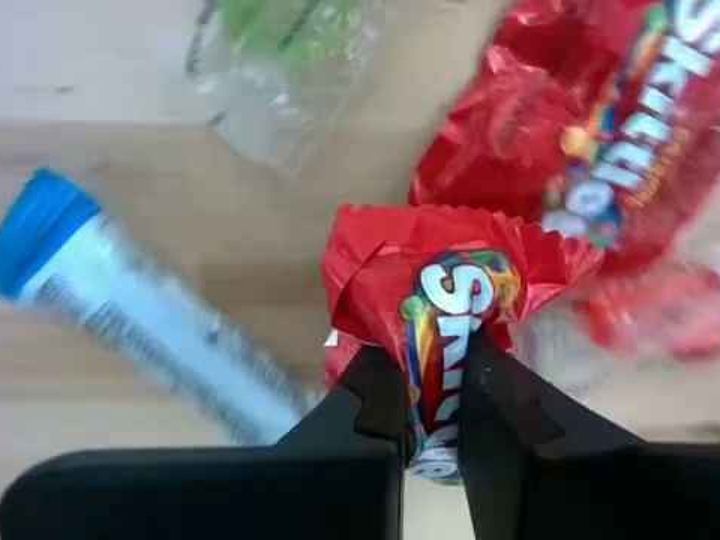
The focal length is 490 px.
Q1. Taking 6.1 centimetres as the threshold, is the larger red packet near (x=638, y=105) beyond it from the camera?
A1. Yes.

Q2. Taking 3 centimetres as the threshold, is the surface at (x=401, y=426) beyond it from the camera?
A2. Yes.

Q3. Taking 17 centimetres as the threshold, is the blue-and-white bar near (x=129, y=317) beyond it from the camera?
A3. No.

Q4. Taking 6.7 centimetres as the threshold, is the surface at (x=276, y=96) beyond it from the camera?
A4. Yes.

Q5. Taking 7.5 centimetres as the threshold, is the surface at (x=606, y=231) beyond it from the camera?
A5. Yes.

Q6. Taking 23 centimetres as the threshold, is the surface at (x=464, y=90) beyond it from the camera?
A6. No.

